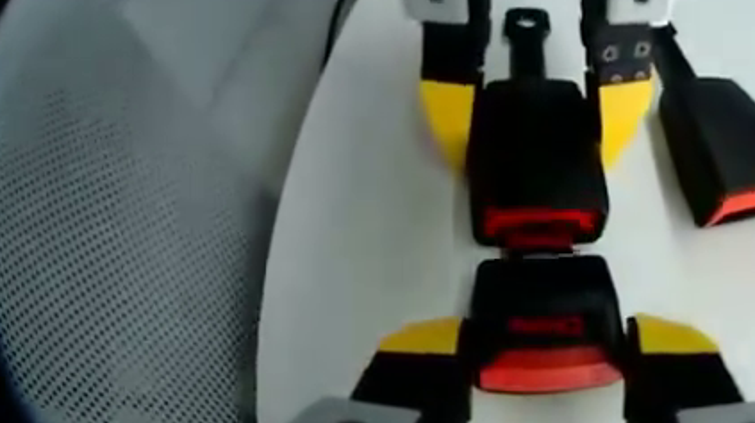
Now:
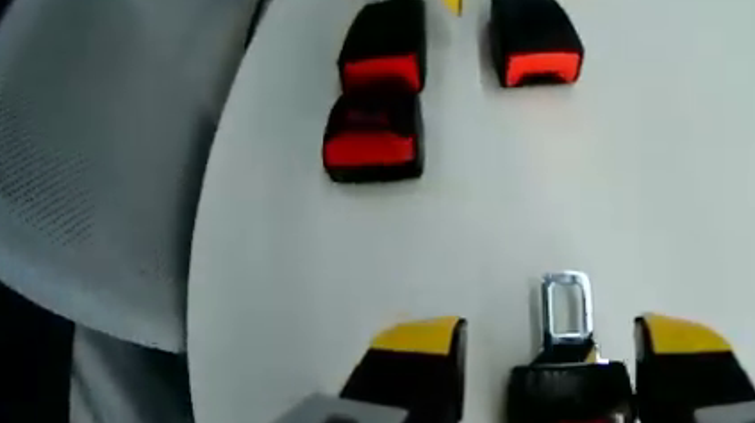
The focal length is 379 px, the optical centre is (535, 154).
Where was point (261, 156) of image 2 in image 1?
[348, 319]
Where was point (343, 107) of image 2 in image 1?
[496, 290]
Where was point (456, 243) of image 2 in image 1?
out of view
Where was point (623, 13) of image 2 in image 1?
out of view
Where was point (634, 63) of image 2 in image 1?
out of view
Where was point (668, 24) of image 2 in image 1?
out of view
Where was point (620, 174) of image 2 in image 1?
out of view
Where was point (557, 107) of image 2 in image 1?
out of view
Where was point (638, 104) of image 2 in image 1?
out of view
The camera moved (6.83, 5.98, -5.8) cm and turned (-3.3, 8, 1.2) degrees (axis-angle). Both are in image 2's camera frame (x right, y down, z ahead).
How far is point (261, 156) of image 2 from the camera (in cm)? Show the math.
Match in image 1: (348, 319)
Lens distortion: too large to triangulate
Depth by eye ≈ 17.8 cm
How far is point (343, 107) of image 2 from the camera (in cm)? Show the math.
Match in image 1: (496, 290)
Lens distortion: too large to triangulate
Depth by eye ≈ 17.0 cm
